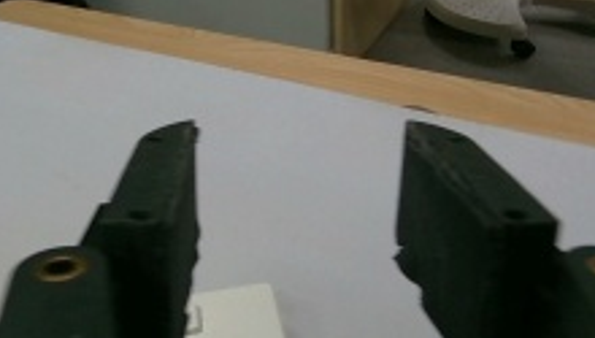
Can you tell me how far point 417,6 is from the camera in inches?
81.81

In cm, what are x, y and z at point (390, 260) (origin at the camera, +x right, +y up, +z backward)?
(4.7, -4.7, -31.4)

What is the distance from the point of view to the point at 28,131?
0.425 m

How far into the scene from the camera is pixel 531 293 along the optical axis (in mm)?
75

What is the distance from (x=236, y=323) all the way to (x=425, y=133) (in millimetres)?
178

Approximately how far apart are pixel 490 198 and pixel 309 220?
0.265 metres

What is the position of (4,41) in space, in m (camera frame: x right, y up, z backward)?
(-0.293, 0.126, -0.556)

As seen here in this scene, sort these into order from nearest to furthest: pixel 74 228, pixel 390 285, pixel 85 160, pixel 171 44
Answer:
pixel 390 285
pixel 74 228
pixel 85 160
pixel 171 44

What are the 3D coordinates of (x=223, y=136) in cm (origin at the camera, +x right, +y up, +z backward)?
(-5.3, 2.3, -41.1)

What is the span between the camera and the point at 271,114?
431mm

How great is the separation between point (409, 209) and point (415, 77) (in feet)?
1.405

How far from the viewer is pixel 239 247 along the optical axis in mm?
324

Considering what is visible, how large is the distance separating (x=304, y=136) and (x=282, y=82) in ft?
0.256

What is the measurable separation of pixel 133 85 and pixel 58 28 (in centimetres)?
21.3

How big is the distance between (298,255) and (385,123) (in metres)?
0.142

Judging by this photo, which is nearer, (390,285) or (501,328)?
(501,328)

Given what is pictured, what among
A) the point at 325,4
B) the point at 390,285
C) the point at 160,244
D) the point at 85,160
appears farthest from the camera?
the point at 325,4

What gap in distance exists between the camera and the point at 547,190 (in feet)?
1.170

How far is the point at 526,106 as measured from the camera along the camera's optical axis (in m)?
0.462

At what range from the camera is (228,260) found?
12.46 inches

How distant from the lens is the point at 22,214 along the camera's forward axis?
0.349 metres

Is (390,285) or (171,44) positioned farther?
(171,44)

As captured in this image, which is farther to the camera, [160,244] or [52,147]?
[52,147]
